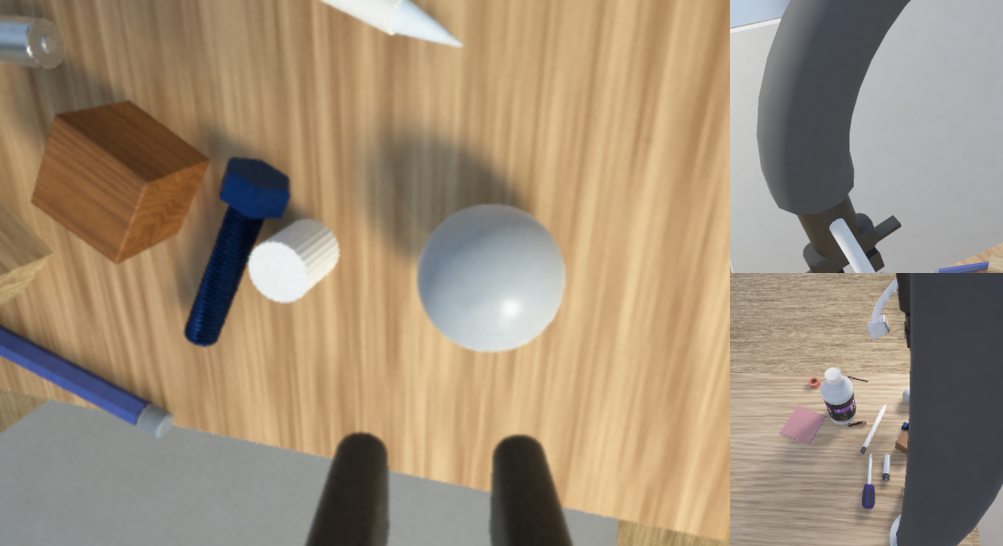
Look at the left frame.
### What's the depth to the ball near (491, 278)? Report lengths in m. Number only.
0.150

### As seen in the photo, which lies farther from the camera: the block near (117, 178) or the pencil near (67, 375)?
pencil

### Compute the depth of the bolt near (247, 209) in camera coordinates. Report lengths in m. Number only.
0.191

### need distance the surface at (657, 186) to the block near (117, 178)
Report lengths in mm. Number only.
148

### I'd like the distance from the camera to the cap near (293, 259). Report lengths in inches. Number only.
7.3

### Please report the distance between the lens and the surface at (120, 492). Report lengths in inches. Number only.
28.3

